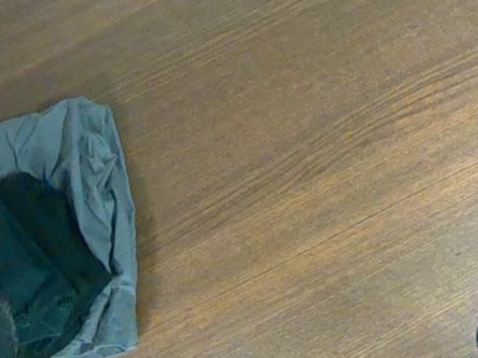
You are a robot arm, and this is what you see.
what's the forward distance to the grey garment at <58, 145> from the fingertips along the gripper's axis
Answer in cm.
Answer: 36.8 centimeters ahead.
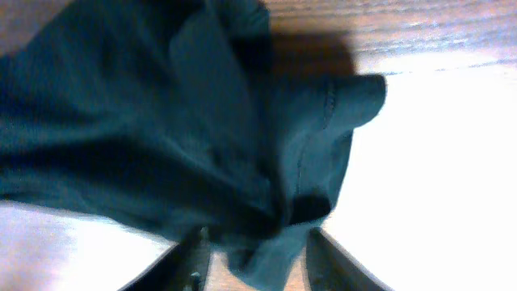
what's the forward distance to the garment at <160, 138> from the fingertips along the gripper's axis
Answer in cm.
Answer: 5.4 centimeters ahead.
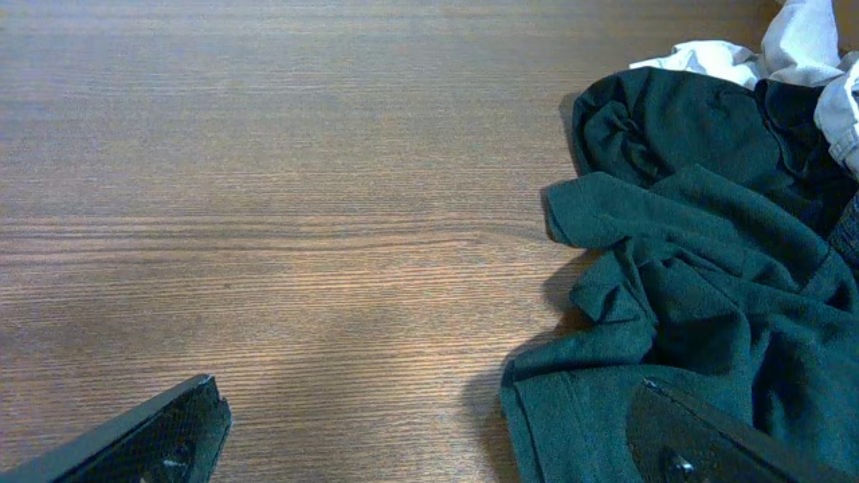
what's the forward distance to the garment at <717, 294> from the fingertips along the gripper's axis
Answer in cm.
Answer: 11.8 centimeters ahead.
